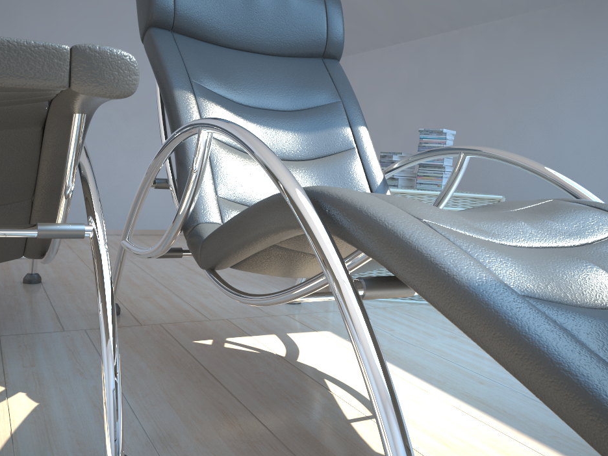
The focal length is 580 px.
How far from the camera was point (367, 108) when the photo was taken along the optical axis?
4.45 metres

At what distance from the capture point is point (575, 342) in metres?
0.60

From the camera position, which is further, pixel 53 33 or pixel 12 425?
pixel 53 33

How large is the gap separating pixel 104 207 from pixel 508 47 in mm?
2854

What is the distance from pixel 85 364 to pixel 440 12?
2979 mm

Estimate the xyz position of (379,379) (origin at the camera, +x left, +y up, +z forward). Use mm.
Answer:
(-90, -181, 692)

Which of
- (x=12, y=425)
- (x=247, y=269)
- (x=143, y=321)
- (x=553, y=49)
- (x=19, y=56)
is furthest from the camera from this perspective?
(x=553, y=49)

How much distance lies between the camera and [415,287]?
2.35 ft

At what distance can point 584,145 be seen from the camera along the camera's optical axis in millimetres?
2877

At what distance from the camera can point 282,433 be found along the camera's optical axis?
49.5 inches

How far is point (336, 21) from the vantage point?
81.8 inches

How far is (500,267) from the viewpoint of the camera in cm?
73

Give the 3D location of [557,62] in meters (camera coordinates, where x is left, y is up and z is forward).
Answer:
(-1.32, 0.86, 3.01)

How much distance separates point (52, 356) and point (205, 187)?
2.17 ft

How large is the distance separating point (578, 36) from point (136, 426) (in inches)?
110

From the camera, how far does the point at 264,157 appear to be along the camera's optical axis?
3.14ft

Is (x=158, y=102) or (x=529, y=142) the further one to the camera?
(x=529, y=142)

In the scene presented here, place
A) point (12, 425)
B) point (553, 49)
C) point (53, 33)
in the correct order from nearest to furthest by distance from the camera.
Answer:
1. point (12, 425)
2. point (553, 49)
3. point (53, 33)

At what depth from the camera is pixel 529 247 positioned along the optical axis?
93 centimetres

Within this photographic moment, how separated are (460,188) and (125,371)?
2.59m

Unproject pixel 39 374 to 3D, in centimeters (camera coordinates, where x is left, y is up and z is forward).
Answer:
(68, -38, 148)

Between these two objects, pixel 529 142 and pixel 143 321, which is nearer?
pixel 143 321

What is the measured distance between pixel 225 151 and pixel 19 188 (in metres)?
0.55
